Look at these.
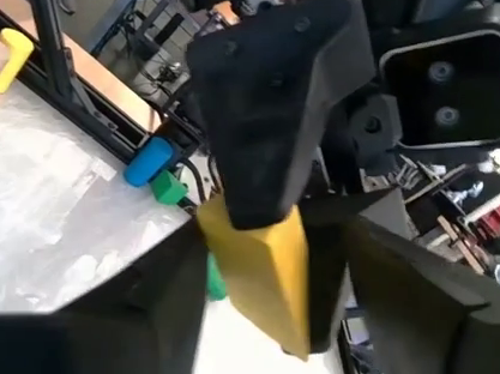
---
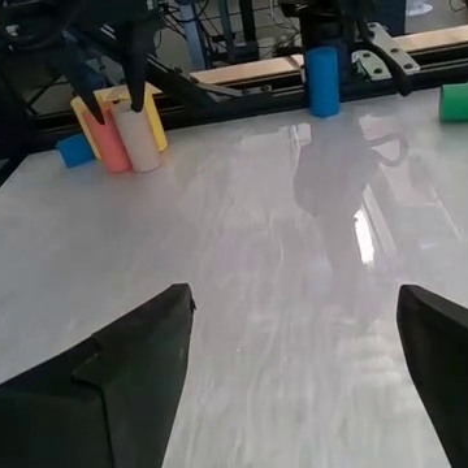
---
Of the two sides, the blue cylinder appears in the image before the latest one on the left.
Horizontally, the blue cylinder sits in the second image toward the right.
